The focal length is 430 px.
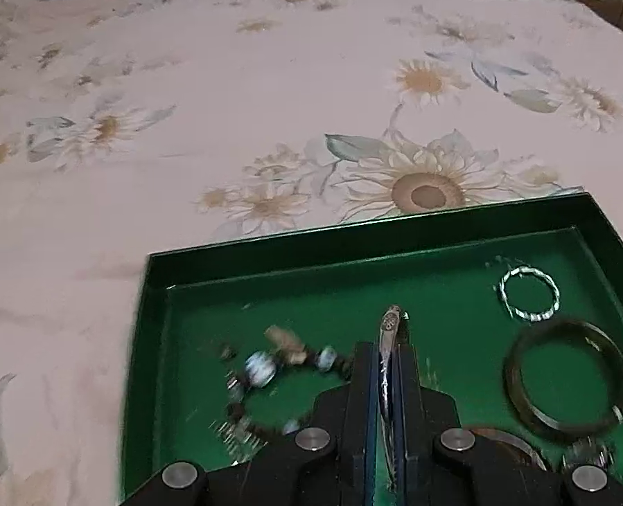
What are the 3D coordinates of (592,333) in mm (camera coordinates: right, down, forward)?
(160, 49, 205)

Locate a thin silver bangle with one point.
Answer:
(393, 325)

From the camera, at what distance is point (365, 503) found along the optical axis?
0.070 meters

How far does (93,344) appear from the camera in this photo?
0.832 feet

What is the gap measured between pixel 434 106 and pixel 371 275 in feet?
0.704

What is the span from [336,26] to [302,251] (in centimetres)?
44.0

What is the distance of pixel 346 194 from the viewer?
1.021ft

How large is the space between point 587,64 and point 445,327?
465mm

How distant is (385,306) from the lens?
250 millimetres

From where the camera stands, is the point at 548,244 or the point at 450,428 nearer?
the point at 450,428

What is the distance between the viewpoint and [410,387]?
3.85 inches

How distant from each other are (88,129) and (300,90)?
26.0cm

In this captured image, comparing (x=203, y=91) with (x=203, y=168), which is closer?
(x=203, y=168)

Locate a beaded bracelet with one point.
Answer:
(267, 374)

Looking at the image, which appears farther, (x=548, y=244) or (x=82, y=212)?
(x=82, y=212)

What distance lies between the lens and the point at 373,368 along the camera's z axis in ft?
0.357

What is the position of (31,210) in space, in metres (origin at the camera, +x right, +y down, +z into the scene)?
(-0.285, -0.040, 0.362)

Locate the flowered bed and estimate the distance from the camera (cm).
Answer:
[249, 76], 47.3 cm

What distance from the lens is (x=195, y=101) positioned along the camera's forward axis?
44.8cm

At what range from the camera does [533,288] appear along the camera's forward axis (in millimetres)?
241
